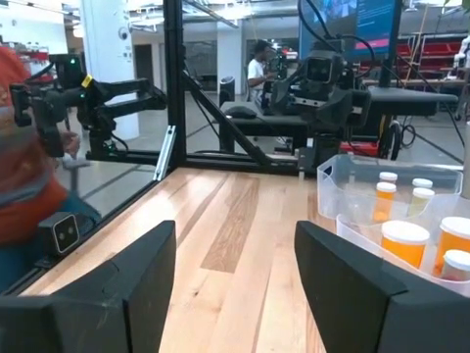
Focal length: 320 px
Looking down the gripper's axis, how far ahead of the tips is the round white cap located at (466, 228)?
A. 41 cm
B. 21 cm
C. 11 cm
B
What's the horizontal offset of the round white cap located at (466, 228) from the tool tip in this view?
A. right: 29 cm
B. left: 29 cm
A
